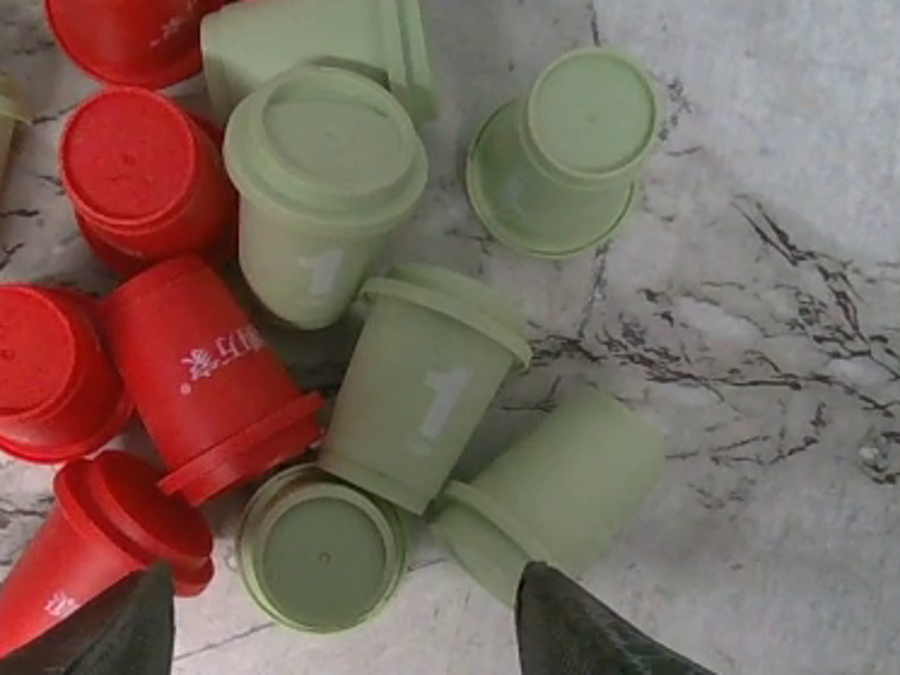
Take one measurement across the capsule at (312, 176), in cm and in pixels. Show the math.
Physical size: about 4.3 cm
Edges: (244, 277), (376, 83)
Apparent size = sqrt((376 - 244)^2 + (277 - 83)^2) = 235 px
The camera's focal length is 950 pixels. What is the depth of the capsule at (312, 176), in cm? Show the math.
Distance from the camera = focal length * physical size / apparent size = 950 * 4.3 / 235 = 17.4 cm
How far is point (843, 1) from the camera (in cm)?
21.2
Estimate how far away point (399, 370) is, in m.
0.178
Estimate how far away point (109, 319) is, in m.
0.179
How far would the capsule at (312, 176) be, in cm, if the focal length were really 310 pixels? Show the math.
Distance from the camera = focal length * physical size / apparent size = 310 * 4.3 / 235 = 5.7 cm
